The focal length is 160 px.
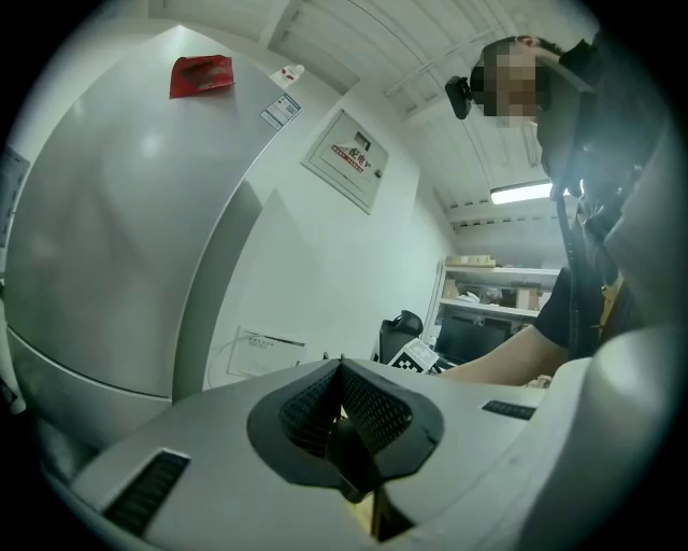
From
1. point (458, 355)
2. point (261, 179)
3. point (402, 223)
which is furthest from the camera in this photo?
point (458, 355)

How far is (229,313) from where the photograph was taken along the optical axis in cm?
55.7

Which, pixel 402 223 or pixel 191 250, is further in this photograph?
pixel 402 223

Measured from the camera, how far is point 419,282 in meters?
1.69

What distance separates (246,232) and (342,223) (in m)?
0.47

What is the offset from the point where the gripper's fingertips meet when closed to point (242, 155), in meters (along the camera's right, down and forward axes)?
(-0.233, -0.325, 0.169)

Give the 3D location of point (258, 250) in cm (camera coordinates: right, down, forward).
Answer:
(-34.0, -10.7, 60.9)

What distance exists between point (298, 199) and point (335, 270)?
15.22 inches

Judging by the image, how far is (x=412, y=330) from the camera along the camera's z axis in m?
1.22

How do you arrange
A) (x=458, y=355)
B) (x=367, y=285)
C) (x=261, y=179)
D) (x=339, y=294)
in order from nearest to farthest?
(x=261, y=179) < (x=339, y=294) < (x=367, y=285) < (x=458, y=355)

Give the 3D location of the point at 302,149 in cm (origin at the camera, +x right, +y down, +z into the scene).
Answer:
(-19.9, -63.0, 66.8)

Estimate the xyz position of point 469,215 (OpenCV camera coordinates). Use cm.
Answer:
(183.9, -89.1, 194.0)

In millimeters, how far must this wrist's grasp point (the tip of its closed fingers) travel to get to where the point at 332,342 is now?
792

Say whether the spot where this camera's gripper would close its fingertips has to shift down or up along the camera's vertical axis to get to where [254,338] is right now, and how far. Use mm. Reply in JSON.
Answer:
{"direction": "down", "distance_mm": 205}

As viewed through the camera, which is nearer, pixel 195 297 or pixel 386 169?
pixel 195 297

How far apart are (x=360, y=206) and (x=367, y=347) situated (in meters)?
0.86

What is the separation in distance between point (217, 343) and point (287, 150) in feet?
2.96

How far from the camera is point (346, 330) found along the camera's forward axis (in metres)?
0.89

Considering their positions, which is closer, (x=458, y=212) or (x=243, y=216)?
(x=243, y=216)

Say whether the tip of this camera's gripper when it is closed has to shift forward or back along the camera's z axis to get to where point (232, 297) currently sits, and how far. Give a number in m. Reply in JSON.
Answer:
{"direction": "forward", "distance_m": 0.454}

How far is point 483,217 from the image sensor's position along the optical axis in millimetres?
1807

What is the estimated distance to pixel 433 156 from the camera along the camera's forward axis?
1500 mm

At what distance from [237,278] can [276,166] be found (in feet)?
1.69

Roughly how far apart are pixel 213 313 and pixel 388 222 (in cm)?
108.7

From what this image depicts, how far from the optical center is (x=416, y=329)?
122.4 centimetres

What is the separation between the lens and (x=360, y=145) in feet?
2.81

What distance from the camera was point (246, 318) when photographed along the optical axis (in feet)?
1.95
